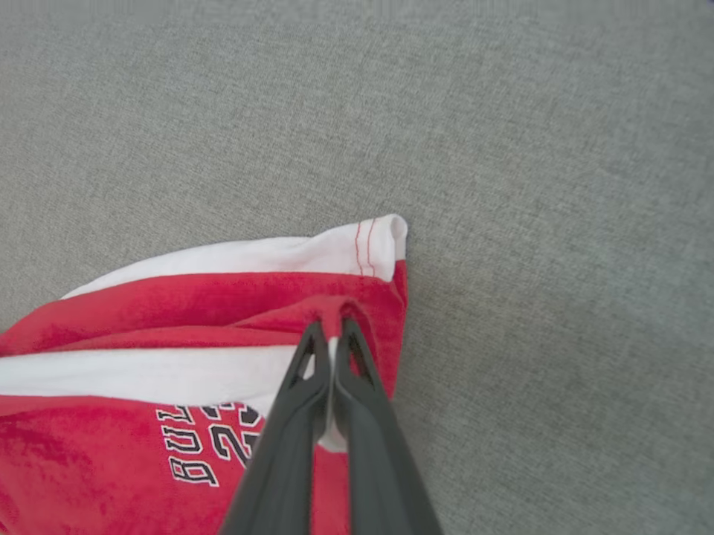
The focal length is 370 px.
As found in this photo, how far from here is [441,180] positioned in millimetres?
169

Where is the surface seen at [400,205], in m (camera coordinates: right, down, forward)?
(0.019, -0.029, 0.172)

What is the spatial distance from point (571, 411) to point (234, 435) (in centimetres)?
13.3

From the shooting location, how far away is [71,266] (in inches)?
8.01

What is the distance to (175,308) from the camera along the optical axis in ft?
0.520

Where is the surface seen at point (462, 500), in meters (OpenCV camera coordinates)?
(0.045, 0.100, 0.161)

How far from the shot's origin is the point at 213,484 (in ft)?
0.499

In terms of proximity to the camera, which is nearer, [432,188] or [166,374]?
[166,374]

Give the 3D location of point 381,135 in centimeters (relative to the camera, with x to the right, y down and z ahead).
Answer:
(1.1, -6.3, 17.6)

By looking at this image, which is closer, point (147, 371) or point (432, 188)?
point (147, 371)

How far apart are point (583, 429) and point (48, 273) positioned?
0.290m

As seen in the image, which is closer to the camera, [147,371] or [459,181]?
[147,371]

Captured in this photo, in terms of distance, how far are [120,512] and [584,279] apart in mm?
243

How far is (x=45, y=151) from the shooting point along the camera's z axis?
214mm

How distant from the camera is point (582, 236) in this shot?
0.516 feet

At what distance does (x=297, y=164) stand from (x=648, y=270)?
6.16 inches

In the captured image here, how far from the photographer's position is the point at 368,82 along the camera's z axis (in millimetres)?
176

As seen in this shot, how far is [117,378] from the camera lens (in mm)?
137

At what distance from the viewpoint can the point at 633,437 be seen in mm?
148

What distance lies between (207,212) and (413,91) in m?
0.117

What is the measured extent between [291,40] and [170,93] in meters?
0.077
